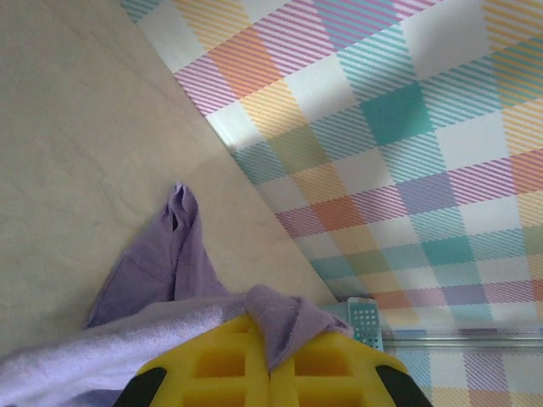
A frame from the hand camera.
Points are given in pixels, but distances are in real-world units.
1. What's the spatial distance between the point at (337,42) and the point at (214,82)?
20.4cm.
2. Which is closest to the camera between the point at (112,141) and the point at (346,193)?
The point at (112,141).
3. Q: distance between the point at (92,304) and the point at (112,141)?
20.2cm.
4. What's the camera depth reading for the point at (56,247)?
34.3cm.
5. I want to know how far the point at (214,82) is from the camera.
54.2cm.
